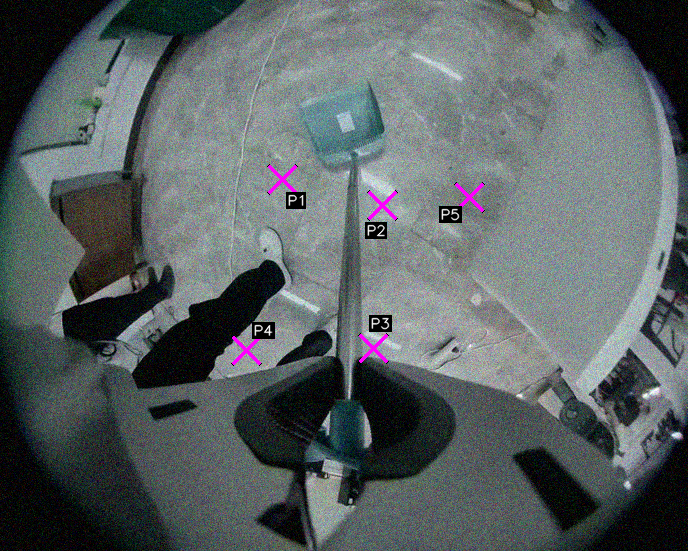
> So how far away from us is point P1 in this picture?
56.6 centimeters
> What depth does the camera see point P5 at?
50.6 centimeters
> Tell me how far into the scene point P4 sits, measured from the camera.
99.3 centimeters
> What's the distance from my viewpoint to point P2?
56.9 centimeters
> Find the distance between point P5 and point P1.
73.9 centimeters
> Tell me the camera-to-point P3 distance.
84.3 centimeters
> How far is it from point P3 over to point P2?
70.8 centimeters
